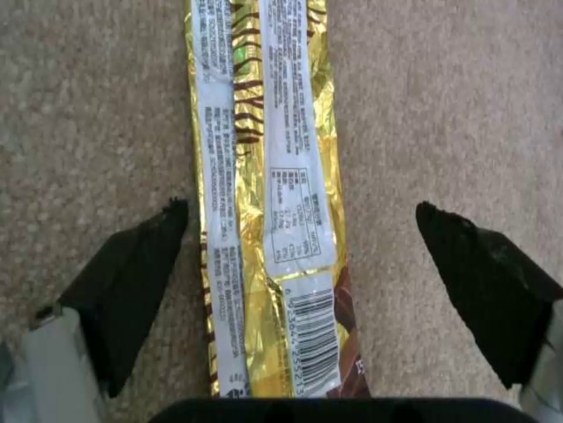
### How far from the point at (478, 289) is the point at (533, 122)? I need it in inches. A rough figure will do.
10

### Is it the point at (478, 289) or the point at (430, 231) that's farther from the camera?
point at (430, 231)

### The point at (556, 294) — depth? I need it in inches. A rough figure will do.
3

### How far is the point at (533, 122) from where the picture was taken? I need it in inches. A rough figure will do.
10

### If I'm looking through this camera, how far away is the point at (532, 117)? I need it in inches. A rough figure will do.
10

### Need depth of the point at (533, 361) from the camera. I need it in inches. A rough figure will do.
3

